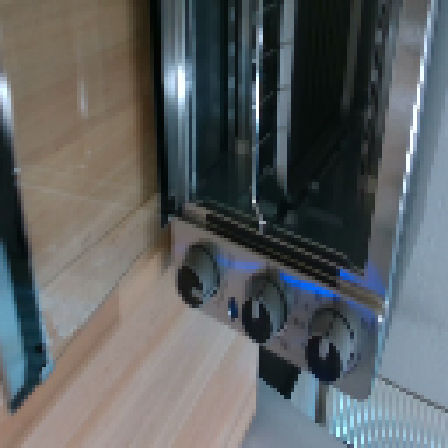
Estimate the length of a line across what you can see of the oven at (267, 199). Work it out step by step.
True size ≈ 20.4 cm
Endpoints: (162, 199), (404, 199)
Size in pixels = 404 - 162 = 242 px
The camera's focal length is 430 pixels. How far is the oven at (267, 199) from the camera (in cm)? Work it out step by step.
Distance from the camera = focal length * true size / size in pixels = 430 * 20.4 / 242 = 36.2 cm
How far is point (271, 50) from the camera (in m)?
0.333
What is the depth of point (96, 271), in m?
0.352
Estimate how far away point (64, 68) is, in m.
0.295
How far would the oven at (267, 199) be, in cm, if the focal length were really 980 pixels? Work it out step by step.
Distance from the camera = focal length * true size / size in pixels = 980 * 20.4 / 242 = 82.6 cm
